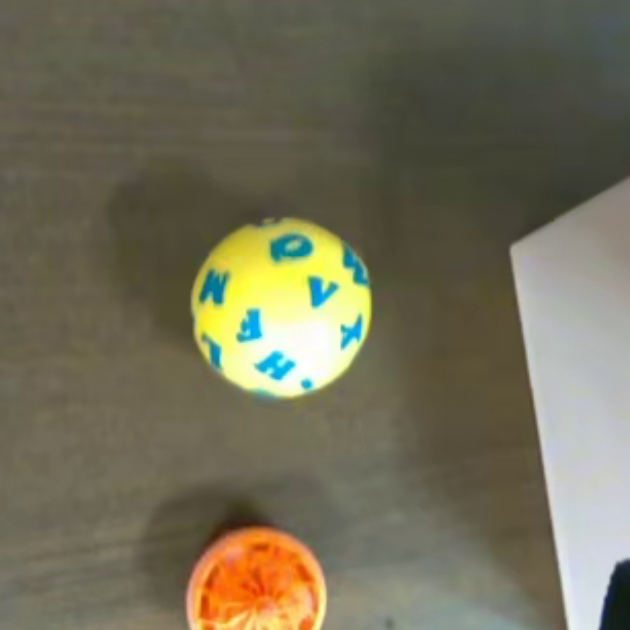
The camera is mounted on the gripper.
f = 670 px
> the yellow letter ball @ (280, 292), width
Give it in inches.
approx. 2.4 in
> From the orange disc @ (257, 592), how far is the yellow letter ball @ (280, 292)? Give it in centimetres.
approx. 10.8 cm
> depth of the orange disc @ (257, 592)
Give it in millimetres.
approx. 241 mm
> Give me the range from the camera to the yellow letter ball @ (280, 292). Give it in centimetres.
approx. 22.1 cm
